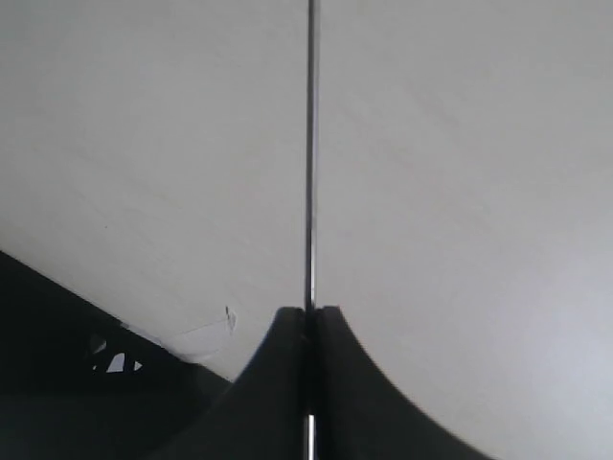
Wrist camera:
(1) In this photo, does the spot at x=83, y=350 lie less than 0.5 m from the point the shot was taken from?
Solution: Yes
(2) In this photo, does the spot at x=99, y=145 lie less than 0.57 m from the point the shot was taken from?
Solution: Yes
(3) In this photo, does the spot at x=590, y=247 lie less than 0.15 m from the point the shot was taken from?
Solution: No
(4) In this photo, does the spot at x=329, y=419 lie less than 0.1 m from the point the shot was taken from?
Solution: Yes
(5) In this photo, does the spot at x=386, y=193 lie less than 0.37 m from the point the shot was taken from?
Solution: Yes
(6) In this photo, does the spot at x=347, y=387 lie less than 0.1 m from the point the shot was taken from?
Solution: Yes
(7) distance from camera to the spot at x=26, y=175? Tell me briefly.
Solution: 0.258 m, roughly.
